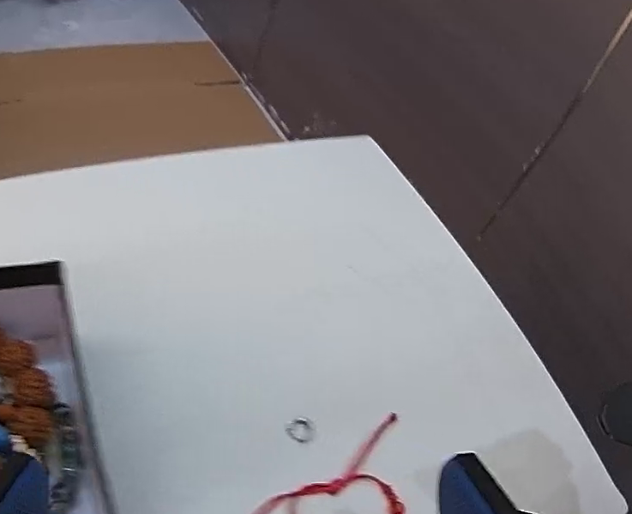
What is the distance between the camera and the spot at (6,250) (cm)? Answer in a sentence. Answer: It's about 26.7 centimetres away.
Distance from the spot at (6,250) to the spot at (183,281) (cm)? Answer in a sentence. Answer: I'd say 10.7 centimetres.
Between the spot at (177,250) and the spot at (288,188), what's the distance (cm)? Tell me briefly. Answer: Just about 10.6 centimetres.
Depth of the spot at (177,250) from the viewer (cm)? Answer in a sentence. Answer: Its depth is about 31.1 centimetres.
How far is the spot at (595,63) located from the spot at (152,336) (cm)? Answer in a sentence. Answer: That's roughly 64.5 centimetres.
Depth reading at the spot at (595,63) (cm)? Tell me briefly. Answer: 60.0 centimetres, roughly.
Is the spot at (288,188) further back in the scene than the spot at (152,336)? Answer: Yes
Quick one: depth of the spot at (183,281) (cm)? Tell me briefly. Answer: 29.7 centimetres, roughly.
